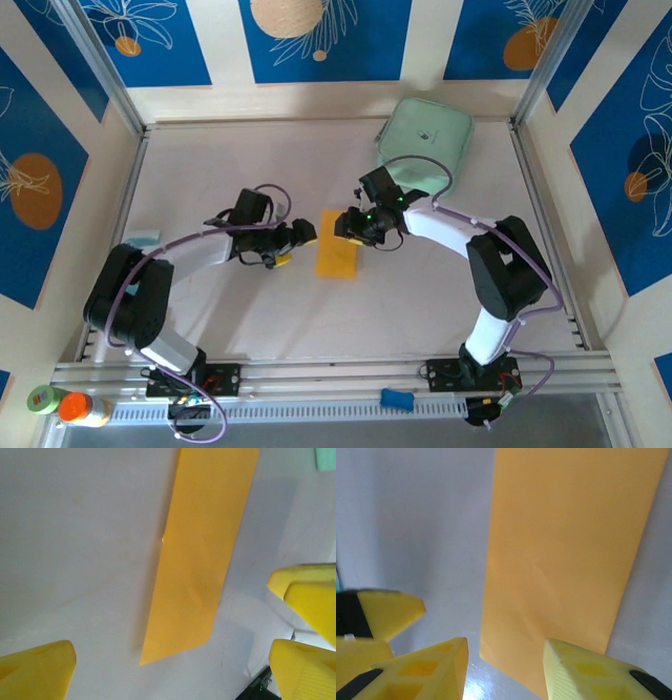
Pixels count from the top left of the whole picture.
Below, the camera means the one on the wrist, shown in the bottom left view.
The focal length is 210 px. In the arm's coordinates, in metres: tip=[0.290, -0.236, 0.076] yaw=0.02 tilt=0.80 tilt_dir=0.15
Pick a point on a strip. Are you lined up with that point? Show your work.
Strip: pixel (199, 553)
Going straight down, the gripper lands at: (106, 606)
Gap right in the image ≈ 0.093 m
Gap up in the image ≈ 0.017 m
Image right, in the arm's axes = (cos(yaw), sin(yaw)) = (cos(0.02), sin(0.02)) = (1.000, 0.020)
Image up, in the arm's axes = (-sin(yaw), cos(yaw)) = (-0.020, 1.000)
Move = gap right × image right + gap up × image up = 0.093 × (1.000, 0.020) + 0.017 × (-0.020, 1.000) = (0.093, 0.019) m
New position = tip + move = (0.290, -0.236) + (0.093, 0.019) = (0.383, -0.217) m
Distance to move = √(0.093² + 0.019²) = 0.095 m
Lined up (within 0.02 m)? 0.095 ≥ 0.02, so no
